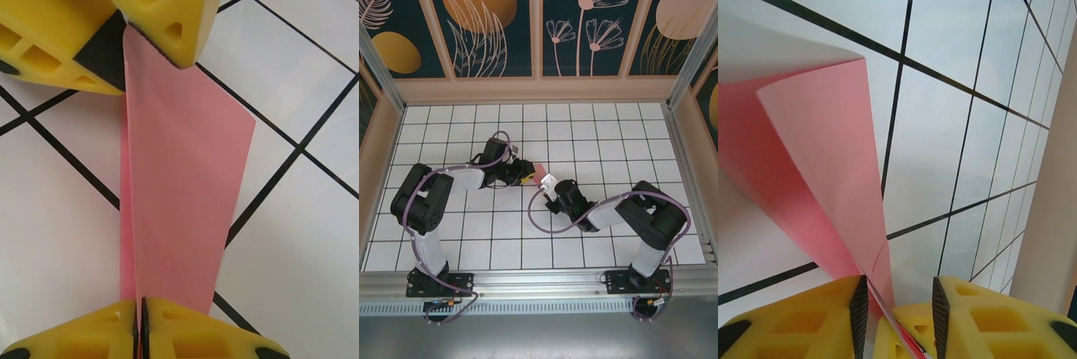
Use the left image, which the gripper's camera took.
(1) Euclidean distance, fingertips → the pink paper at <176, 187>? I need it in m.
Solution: around 0.062 metres
